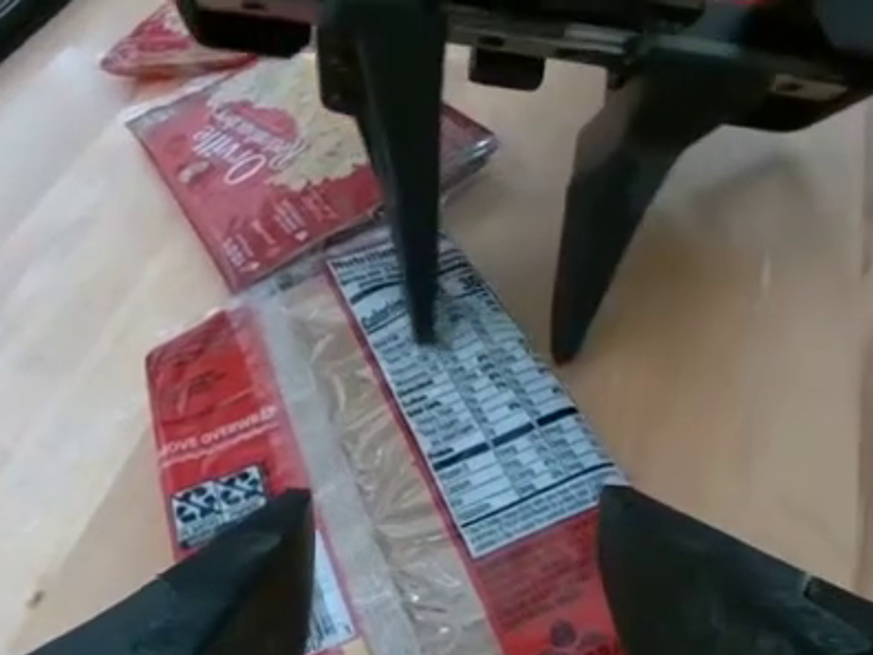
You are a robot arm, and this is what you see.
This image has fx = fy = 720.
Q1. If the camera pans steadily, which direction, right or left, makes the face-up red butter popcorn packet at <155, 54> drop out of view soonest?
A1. Right

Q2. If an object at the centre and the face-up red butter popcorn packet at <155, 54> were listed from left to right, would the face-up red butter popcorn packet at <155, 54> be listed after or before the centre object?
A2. Before

